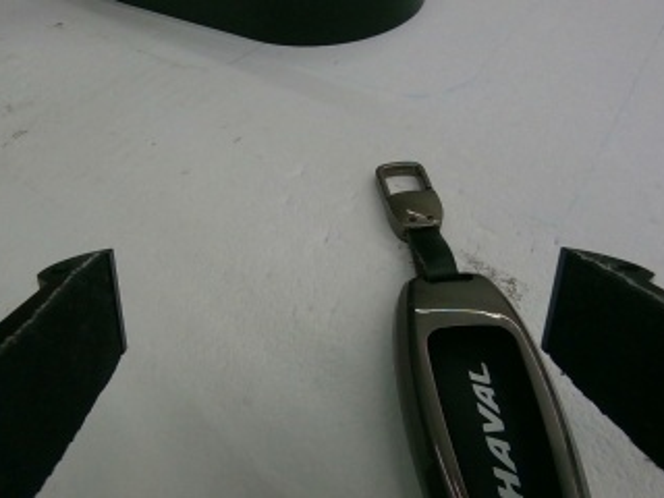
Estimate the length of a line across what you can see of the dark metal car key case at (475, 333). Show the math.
Actual size ≈ 3.7 cm
Endpoints: (397, 357), (520, 320)
Size in the image = √((520 − 397)² + (357 − 320)²) = 128 px
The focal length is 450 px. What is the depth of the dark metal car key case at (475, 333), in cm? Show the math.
Depth = focal length × actual size / size in the image = 450 × 3.7 / 128 = 13.0 cm
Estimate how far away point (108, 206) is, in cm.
20.5
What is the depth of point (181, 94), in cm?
26.2
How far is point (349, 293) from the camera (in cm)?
16.4
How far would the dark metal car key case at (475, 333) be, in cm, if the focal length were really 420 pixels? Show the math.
Depth = focal length × actual size / size in the image = 420 × 3.7 / 128 = 12.1 cm
